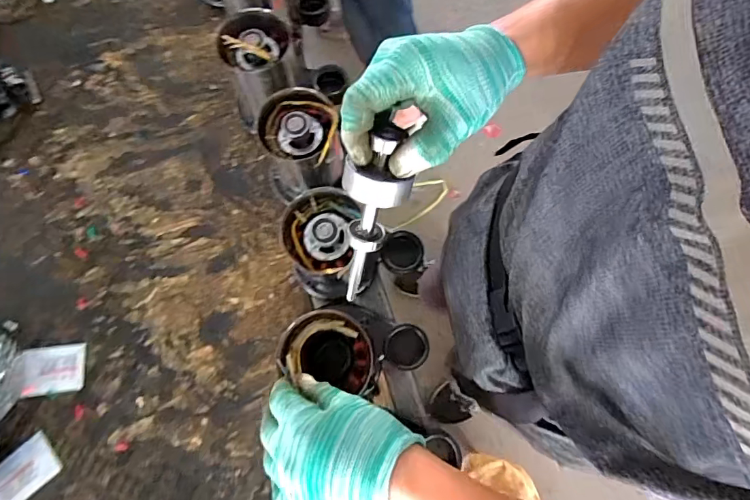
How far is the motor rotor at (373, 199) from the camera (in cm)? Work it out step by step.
Endpoints: (394, 110), (347, 300)
True size ≈ 15.5 cm
Size in pixels = √((394 - 347)² + (300 - 110)²) = 196 px
Focal length ≈ 460 px
Distance from the camera = focal length · true size / size in pixels = 460 · 15.5 / 196 = 36.4 cm
